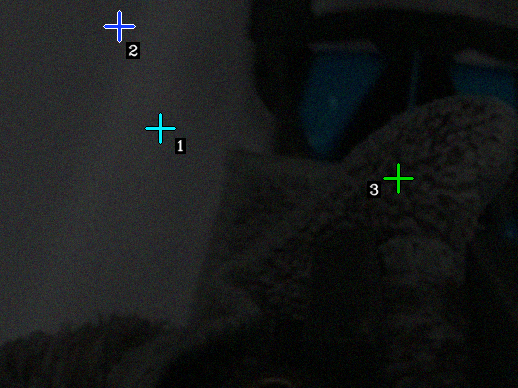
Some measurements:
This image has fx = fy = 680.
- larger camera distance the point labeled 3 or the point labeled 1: The point labeled 1.
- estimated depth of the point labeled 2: 23 cm.
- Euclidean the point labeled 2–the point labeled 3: 14 cm.
